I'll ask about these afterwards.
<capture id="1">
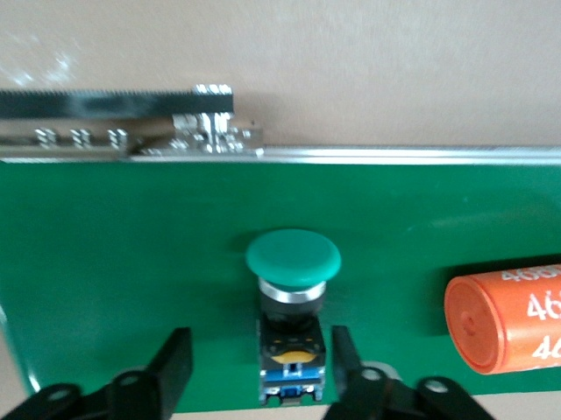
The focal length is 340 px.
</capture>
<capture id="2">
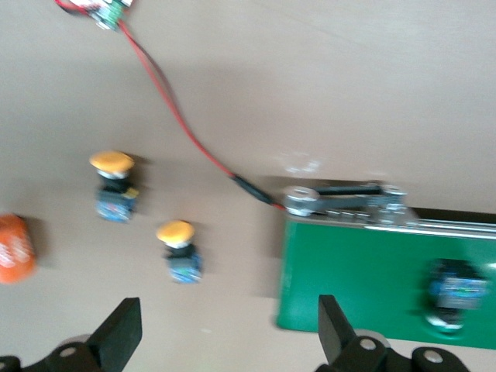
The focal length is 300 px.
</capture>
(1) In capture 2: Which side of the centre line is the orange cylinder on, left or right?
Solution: left
